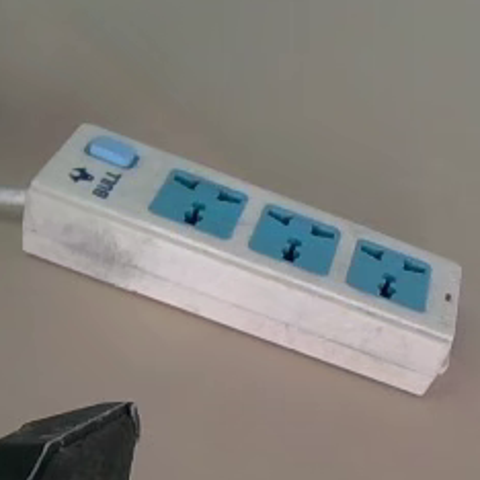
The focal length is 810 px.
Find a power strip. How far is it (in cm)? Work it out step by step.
Location: (243, 259)
Opposite edges: (33, 179), (455, 334)
Size in pixels = sqrt((455 - 33)^2 + (334 - 179)^2) = 450 px
Physical size ≈ 17.5 cm
Distance = focal length * physical size / size in pixels = 810 * 17.5 / 450 = 31.5 cm
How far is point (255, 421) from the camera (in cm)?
31.1
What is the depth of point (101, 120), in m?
0.40
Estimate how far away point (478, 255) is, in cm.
43.5
